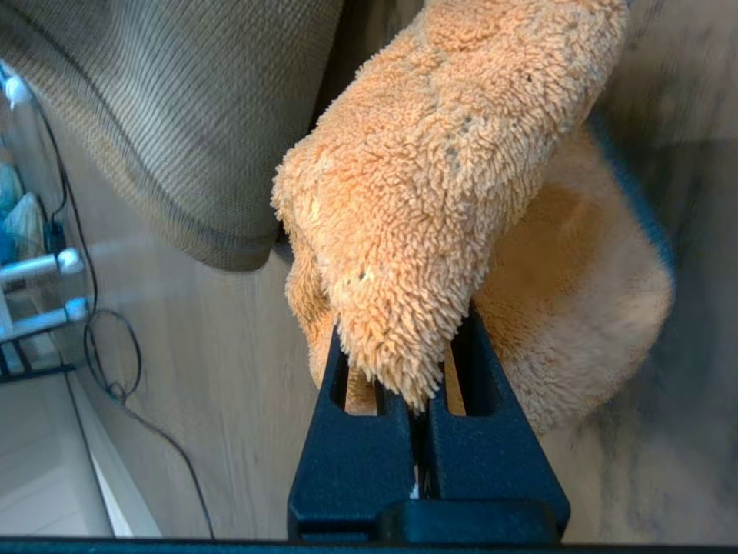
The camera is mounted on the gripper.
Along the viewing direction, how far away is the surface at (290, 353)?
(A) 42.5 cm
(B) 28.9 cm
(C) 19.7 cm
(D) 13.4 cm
A
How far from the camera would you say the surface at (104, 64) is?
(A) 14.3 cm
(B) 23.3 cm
B
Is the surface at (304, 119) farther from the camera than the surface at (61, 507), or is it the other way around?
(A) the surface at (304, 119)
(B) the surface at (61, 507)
B
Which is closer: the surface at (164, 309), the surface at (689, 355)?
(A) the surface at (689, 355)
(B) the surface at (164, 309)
A
